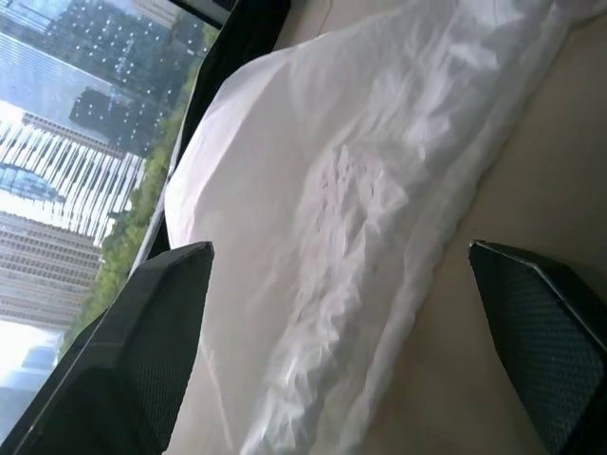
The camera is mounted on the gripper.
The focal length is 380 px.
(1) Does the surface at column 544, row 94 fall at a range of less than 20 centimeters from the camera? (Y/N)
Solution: Y
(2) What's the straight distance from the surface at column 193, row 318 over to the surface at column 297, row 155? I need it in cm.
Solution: That's roughly 13.0 centimeters.
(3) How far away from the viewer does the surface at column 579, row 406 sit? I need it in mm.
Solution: The depth is 60 millimeters.
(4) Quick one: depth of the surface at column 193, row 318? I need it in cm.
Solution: Around 8.3 centimeters.
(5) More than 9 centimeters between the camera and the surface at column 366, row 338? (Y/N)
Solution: Y
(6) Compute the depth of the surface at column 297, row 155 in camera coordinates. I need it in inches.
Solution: It's 7.8 inches away.
